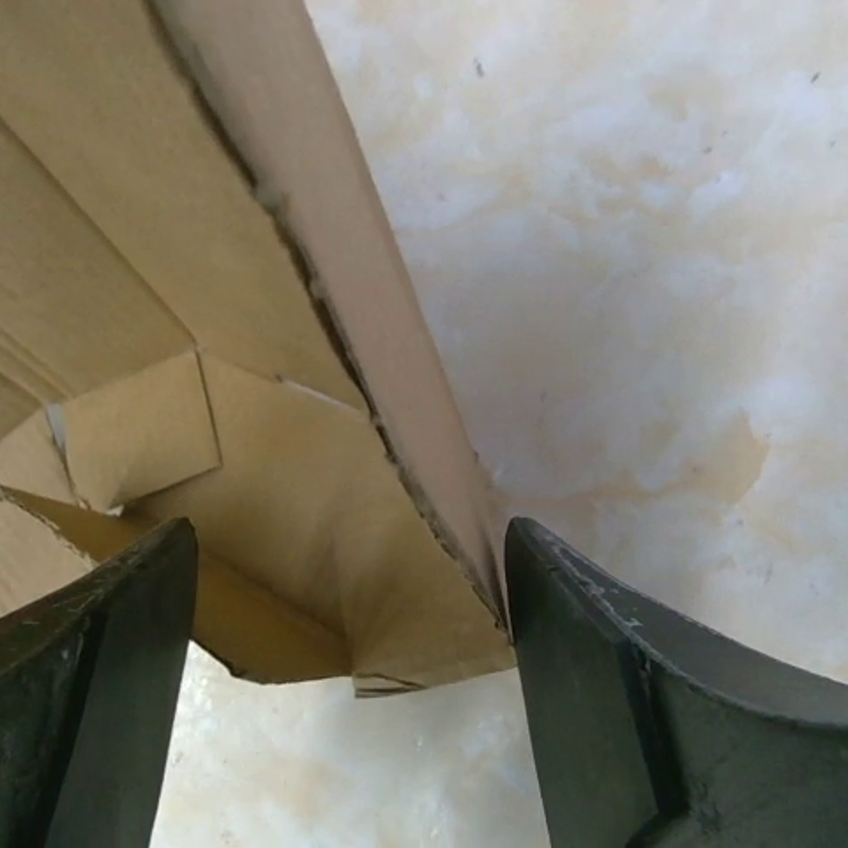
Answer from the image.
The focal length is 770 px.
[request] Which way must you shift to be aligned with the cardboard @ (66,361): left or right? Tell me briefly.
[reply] Left, as far as I can tell.
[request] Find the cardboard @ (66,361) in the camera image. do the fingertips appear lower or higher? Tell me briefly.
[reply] The fingertips are lower in the camera image.
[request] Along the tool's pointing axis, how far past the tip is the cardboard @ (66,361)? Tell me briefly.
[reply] Approximately 5.4cm.
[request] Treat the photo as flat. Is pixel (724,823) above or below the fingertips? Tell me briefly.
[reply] In the photo, pixel (724,823) is below the fingertips.
